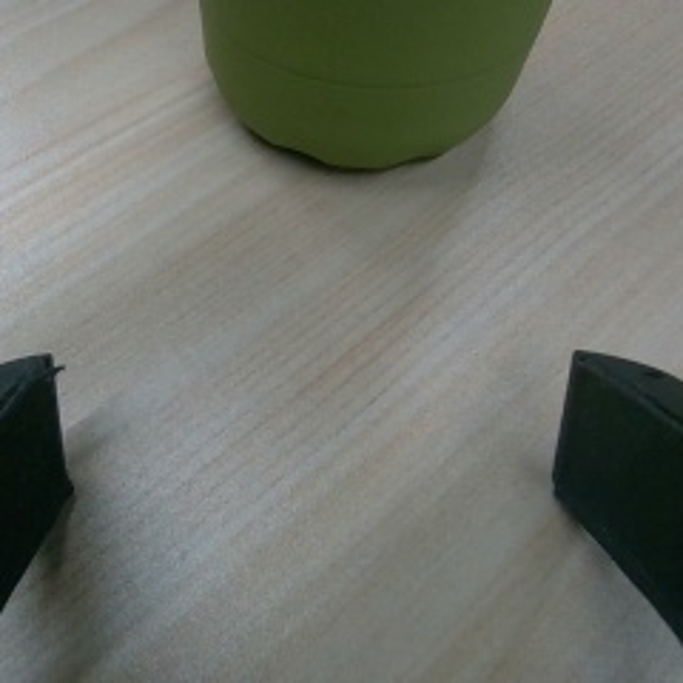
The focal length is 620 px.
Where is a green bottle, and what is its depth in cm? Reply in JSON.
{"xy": [365, 81], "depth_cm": 11.2}
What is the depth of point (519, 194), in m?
0.133
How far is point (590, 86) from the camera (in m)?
0.150
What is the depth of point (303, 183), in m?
0.134
